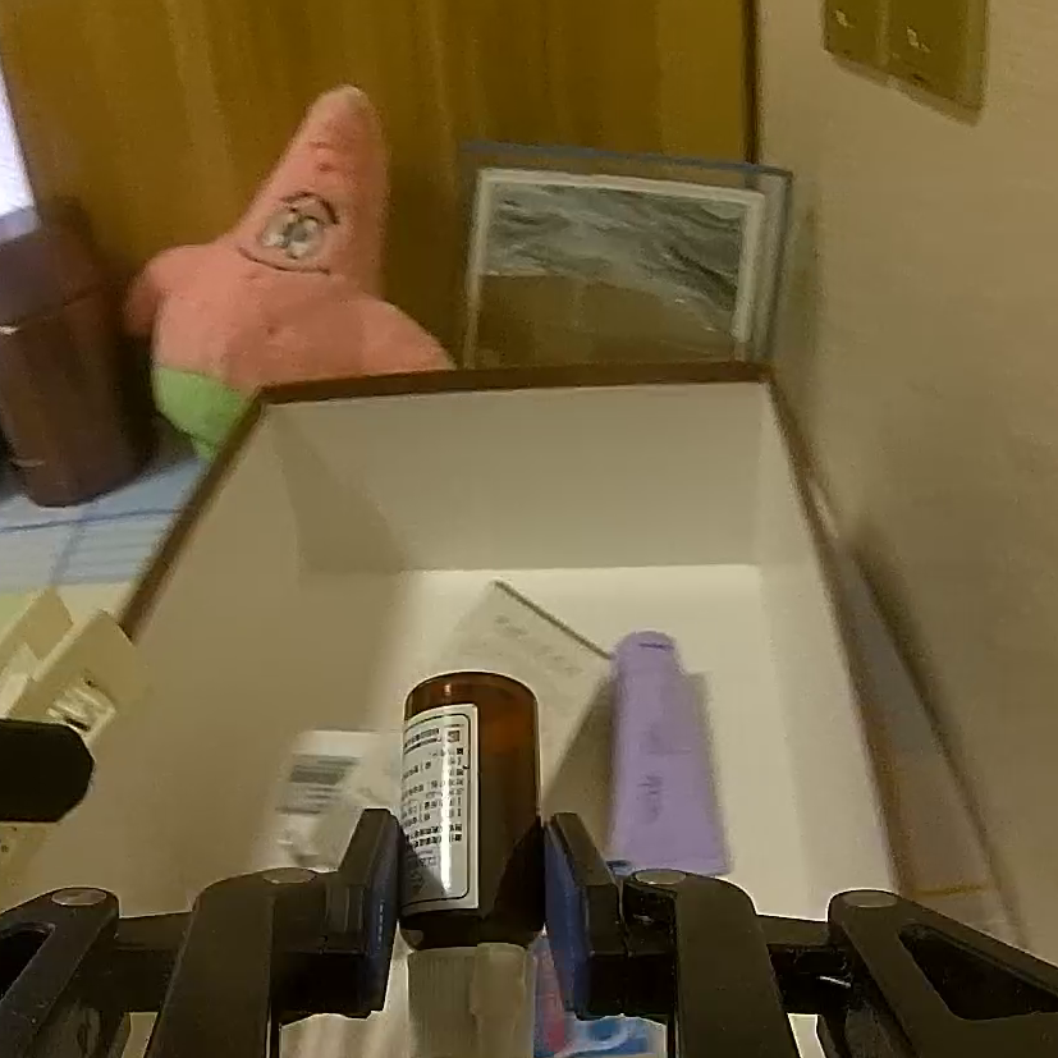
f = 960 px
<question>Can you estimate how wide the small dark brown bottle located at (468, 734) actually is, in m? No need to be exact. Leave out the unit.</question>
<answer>0.02</answer>
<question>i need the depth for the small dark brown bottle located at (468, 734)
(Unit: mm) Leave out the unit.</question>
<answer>141</answer>
